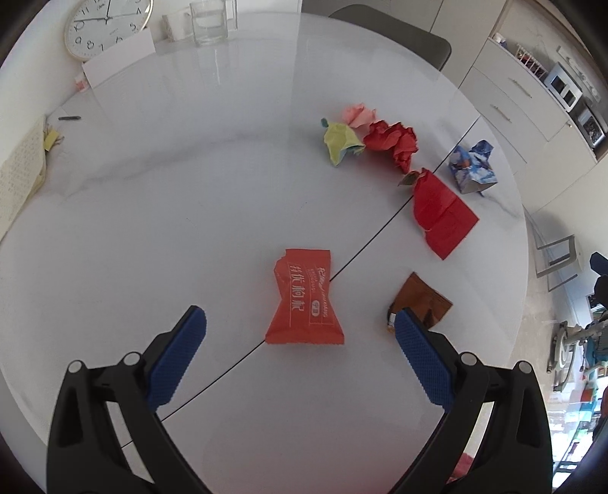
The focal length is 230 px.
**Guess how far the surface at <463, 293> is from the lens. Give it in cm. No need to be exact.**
20

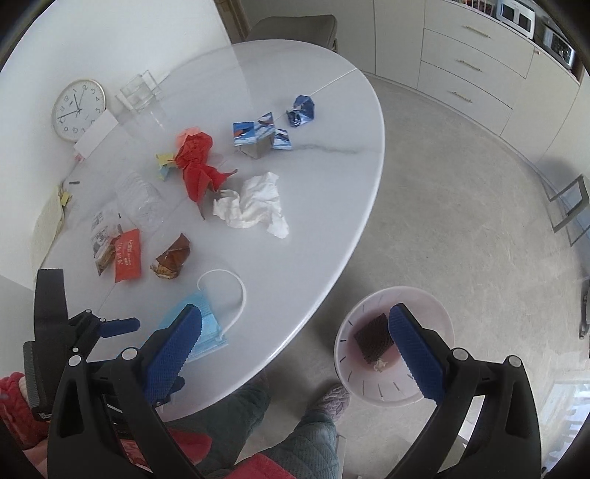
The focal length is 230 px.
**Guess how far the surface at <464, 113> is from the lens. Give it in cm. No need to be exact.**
118

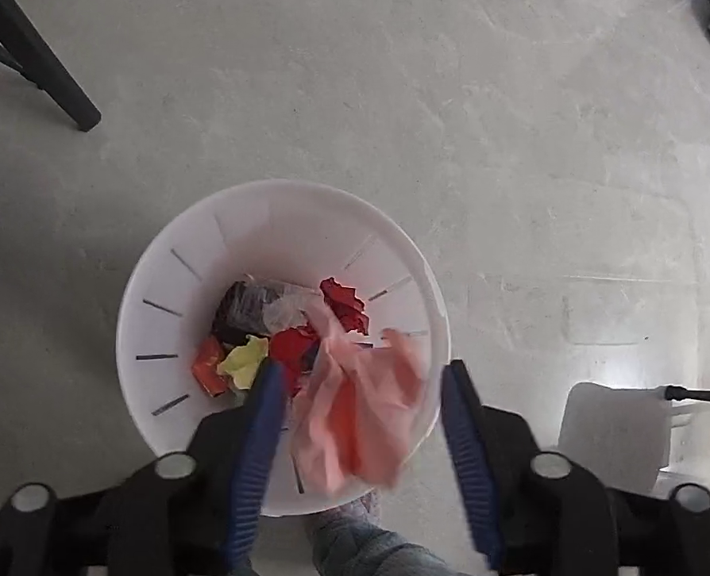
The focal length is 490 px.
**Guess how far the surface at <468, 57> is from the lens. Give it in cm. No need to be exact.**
102

